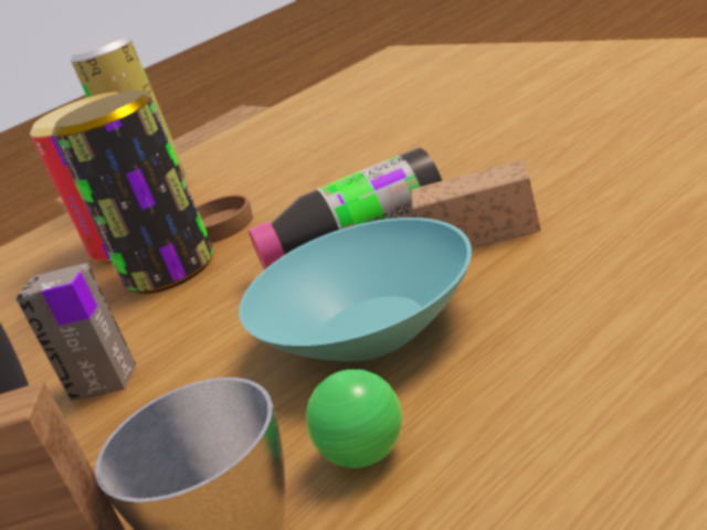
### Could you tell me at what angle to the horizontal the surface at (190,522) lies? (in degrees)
81°.

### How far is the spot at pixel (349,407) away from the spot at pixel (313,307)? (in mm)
141 mm.

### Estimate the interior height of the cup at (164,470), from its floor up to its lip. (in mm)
47 mm.

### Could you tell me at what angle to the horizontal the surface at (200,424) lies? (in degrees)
79°.

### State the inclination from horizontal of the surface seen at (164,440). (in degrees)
80°.

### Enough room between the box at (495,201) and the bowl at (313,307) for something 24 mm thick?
Nope.

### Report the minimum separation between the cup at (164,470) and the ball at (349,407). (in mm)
13 mm.

